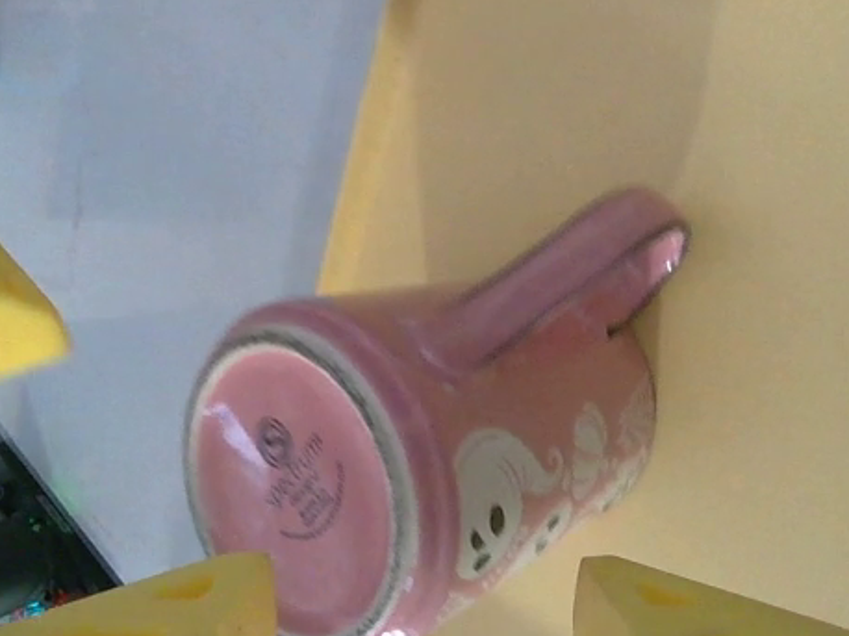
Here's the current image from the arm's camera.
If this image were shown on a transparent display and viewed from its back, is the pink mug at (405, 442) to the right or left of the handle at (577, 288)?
Right
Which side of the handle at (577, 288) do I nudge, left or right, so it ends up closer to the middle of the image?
Right
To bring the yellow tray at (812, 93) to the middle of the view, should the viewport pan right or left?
Right
